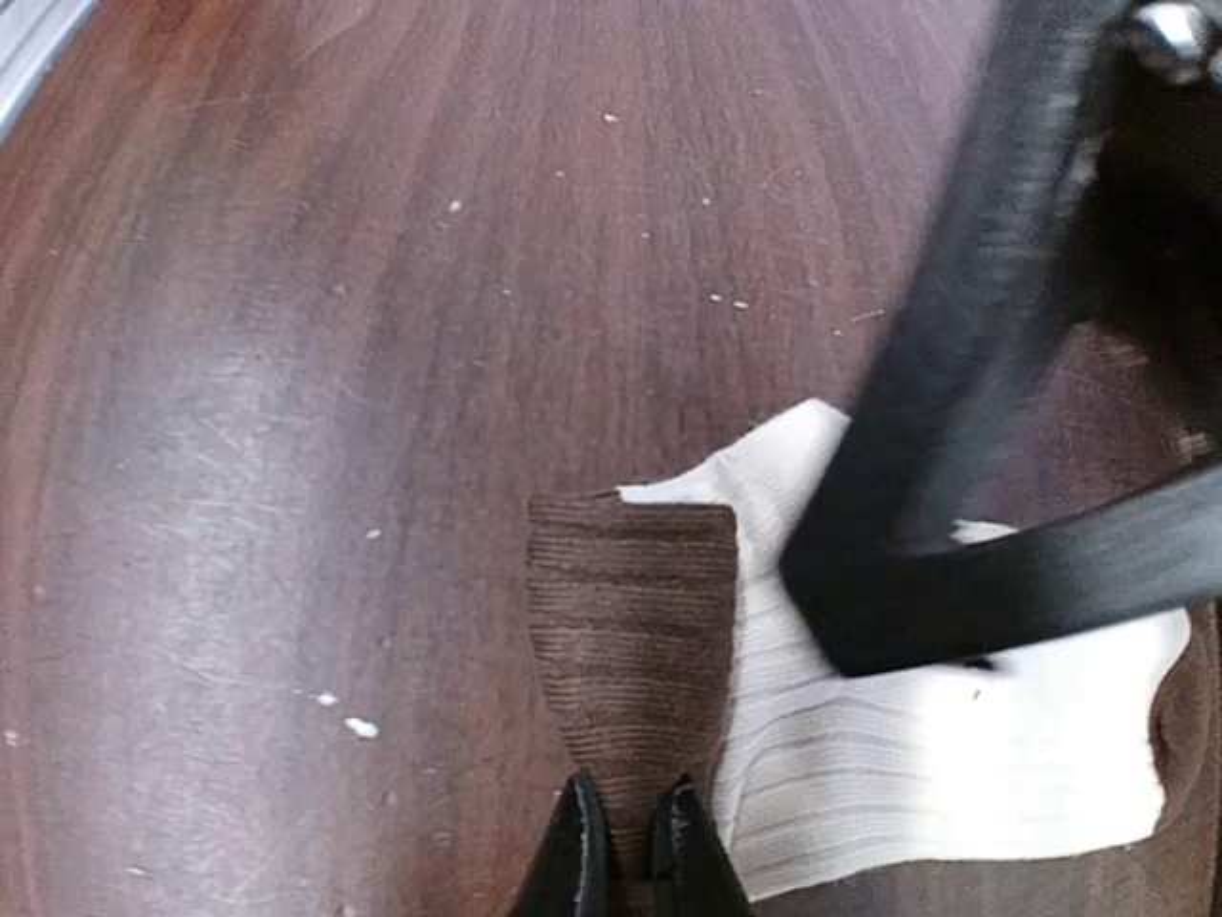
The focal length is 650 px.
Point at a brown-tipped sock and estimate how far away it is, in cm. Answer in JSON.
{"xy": [631, 581], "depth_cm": 10.3}
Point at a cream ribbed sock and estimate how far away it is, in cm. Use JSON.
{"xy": [1024, 759], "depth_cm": 11.6}
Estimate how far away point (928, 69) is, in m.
0.197
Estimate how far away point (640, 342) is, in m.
0.126
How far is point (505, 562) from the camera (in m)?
0.107
